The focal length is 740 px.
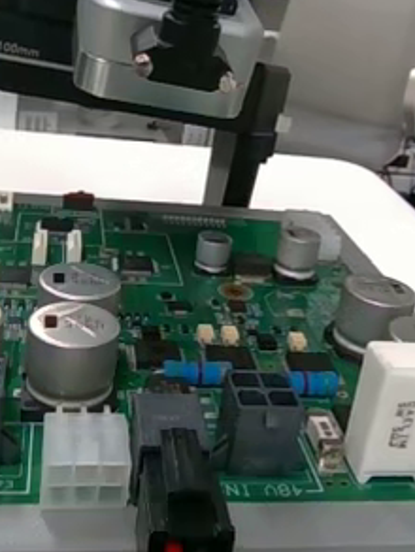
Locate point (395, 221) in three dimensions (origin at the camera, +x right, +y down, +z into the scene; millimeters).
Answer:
(189, -56, 747)

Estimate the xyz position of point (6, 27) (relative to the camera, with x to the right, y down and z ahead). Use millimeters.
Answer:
(-57, -71, 209)

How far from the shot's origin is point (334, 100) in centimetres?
228.4

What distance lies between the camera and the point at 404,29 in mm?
2196

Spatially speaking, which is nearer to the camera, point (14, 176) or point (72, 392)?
point (72, 392)

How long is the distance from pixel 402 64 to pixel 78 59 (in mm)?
2201

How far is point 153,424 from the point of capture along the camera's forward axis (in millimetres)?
132

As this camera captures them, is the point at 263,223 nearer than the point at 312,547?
No

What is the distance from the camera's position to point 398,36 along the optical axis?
2.201 metres

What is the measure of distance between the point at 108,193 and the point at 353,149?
1459 millimetres

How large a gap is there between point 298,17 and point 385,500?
2.389 meters

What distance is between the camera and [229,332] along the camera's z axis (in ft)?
0.594

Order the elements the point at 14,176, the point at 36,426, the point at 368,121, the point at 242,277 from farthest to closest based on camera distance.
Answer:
the point at 368,121
the point at 14,176
the point at 242,277
the point at 36,426

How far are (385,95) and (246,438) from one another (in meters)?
2.220

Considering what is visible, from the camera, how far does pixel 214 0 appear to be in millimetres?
142

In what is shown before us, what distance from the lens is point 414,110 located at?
82.61 inches

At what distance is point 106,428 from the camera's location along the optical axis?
131 mm

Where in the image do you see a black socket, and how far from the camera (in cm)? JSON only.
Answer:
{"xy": [166, 422], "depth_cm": 13.3}
